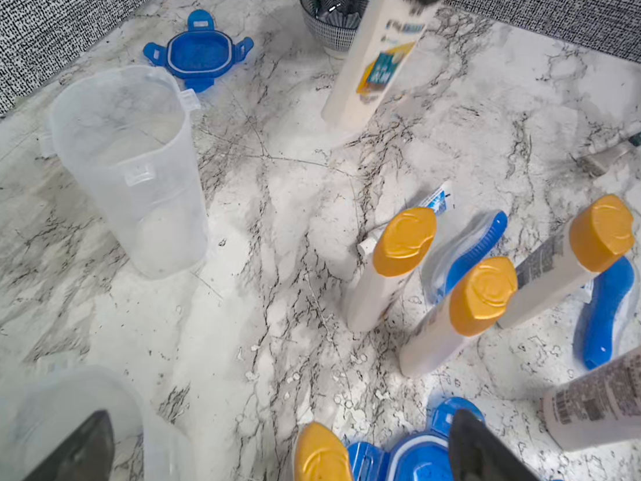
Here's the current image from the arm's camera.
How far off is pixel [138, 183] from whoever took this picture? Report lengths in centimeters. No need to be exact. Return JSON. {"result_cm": 20}
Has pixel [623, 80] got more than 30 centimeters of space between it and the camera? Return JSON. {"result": true}
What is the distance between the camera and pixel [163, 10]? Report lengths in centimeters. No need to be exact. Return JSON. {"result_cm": 45}
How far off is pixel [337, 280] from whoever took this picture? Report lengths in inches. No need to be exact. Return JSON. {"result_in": 13}
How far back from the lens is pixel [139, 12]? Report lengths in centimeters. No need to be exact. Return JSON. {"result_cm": 45}
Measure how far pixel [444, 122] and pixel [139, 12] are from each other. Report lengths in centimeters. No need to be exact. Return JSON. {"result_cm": 39}
